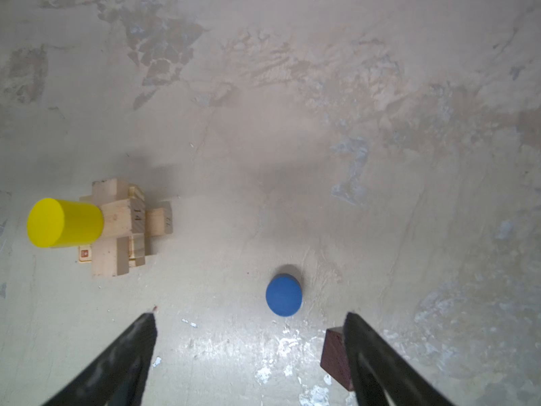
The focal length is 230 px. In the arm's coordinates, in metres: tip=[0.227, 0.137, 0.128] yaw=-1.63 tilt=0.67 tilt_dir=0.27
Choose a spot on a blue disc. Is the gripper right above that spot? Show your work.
Blue disc: pixel (284, 295)
Where the gripper would land: (278, 284)
Error right in the image ≈ 0.004 m
Error up in the image ≈ -0.008 m
Image right, in the arm's axes = (cos(yaw), sin(yaw)) = (cos(-1.63), sin(-1.63)) = (-0.059, -0.998)
Image up, in the arm's axes = (-sin(yaw), cos(yaw)) = (0.998, -0.059)
Move = error right × image right + error up × image up = 0.004 × (-0.059, -0.998) + (-0.008) × (0.998, -0.059) = (-0.008, -0.004) m
Goal = tip + move = (0.227, 0.137) + (-0.008, -0.004) = (0.219, 0.133) m
Length of the move = √((-0.008)² + (-0.004)²) = 0.009 m
Lined up (within 0.02 m)? 0.009 < 0.02, so yes
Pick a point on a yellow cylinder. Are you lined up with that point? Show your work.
Yellow cylinder: pixel (65, 223)
Where the gripper would land: (278, 284)
Error right in the image ≈ -0.121 m
Error up in the image ≈ 0.045 m
Image right, in the arm's axes = (cos(yaw), sin(yaw)) = (cos(-1.63), sin(-1.63)) = (-0.059, -0.998)
Image up, in the arm's axes = (-sin(yaw), cos(yaw)) = (0.998, -0.059)
Move = error right × image right + error up × image up = -0.121 × (-0.059, -0.998) + 0.045 × (0.998, -0.059) = (0.052, 0.118) m
Goal = tip + move = (0.227, 0.137) + (0.052, 0.118) = (0.279, 0.255) m
Length of the move = √(0.052² + 0.118²) = 0.129 m
Lined up (within 0.02 m)? 0.129 ≥ 0.02, so no
